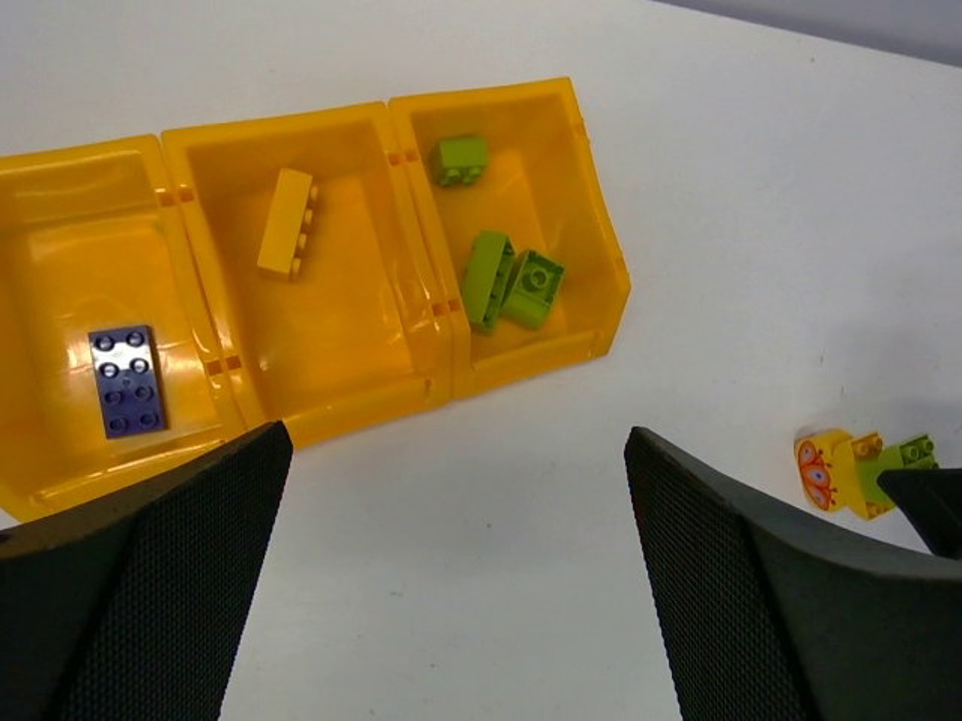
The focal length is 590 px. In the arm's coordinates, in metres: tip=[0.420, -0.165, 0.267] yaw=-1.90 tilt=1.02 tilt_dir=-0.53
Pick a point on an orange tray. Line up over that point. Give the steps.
Orange tray: pixel (361, 413)
Going straight down, the gripper lands at: (361, 428)
Gap right in the image ≈ -0.001 m
Gap up in the image ≈ 0.008 m
Image right, in the arm's axes = (cos(yaw), sin(yaw)) = (cos(-1.90), sin(-1.90)) = (-0.323, -0.946)
Image up, in the arm's axes = (-sin(yaw), cos(yaw)) = (0.946, -0.323)
Move = gap right × image right + gap up × image up = -0.001 × (-0.323, -0.946) + 0.008 × (0.946, -0.323) = (0.008, -0.002) m
Goal = tip + move = (0.420, -0.165) + (0.008, -0.002) = (0.428, -0.167) m
Distance to move = √(0.008² + (-0.002)²) = 0.008 m
Lined up before moving (within 0.02 m)? 0.008 < 0.02, so yes
